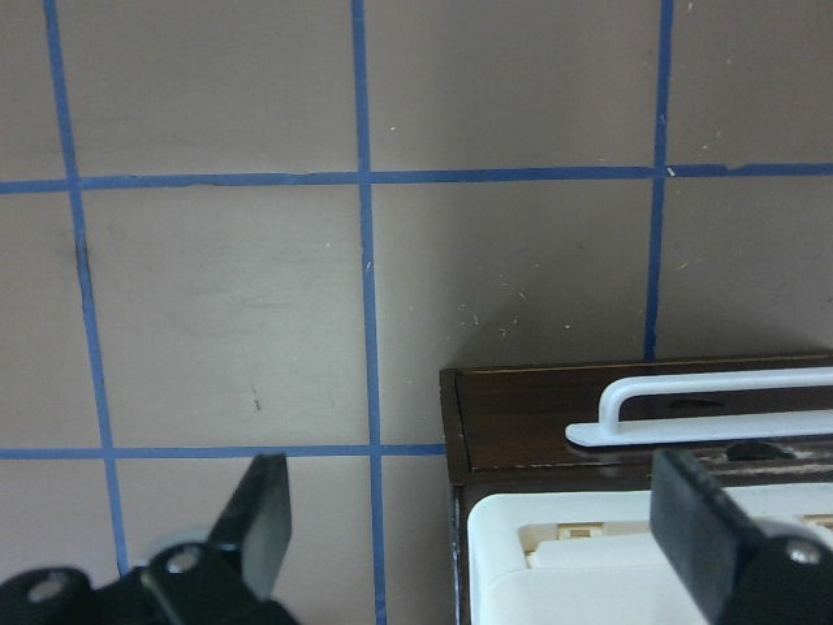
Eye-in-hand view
Question: how much further forward from the jaw tips to the handle at pixel column 729, row 382
I need it in inches. Just the number.
Answer: 8.1

Question: The gripper must shift which way to line up with the handle at pixel column 729, row 382, left or right?
Answer: right

